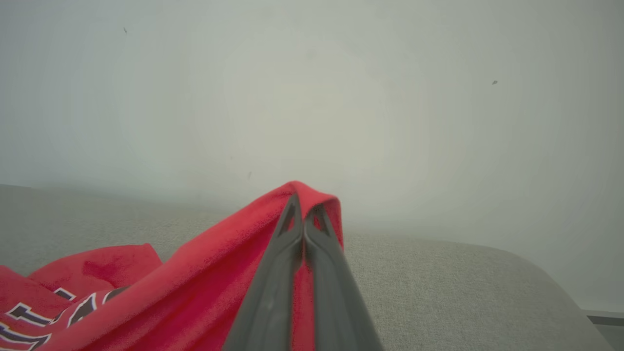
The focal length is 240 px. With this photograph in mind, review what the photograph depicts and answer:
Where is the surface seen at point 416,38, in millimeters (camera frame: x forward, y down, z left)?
(328, -216, -146)

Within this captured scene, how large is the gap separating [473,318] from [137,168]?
24.67 inches

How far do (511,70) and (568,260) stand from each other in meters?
0.428

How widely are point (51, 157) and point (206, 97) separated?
44.2cm

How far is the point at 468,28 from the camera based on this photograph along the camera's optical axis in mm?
313

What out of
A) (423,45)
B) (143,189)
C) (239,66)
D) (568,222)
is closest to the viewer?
(423,45)

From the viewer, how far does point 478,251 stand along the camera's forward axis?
33.0cm

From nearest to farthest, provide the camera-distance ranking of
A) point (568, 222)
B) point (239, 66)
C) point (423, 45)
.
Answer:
point (423, 45) < point (239, 66) < point (568, 222)

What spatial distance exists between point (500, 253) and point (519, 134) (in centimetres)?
19.4

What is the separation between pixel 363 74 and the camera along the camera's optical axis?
1.182 feet

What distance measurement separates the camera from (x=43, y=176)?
55.7 centimetres

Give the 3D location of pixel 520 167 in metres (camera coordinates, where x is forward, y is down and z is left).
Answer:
(0.394, -0.043, -0.352)

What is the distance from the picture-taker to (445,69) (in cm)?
34.1

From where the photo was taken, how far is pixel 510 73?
13.04 inches

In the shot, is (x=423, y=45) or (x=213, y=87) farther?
(x=213, y=87)

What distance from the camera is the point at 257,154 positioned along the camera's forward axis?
45.0 centimetres

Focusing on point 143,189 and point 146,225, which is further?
point 143,189

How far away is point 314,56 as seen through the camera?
0.357 m

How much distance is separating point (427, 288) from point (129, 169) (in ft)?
1.960

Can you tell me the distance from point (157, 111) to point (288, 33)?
27.8 centimetres

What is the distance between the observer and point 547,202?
41.6cm

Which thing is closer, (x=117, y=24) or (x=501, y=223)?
(x=117, y=24)

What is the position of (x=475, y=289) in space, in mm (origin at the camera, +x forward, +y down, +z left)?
(267, 111, -186)
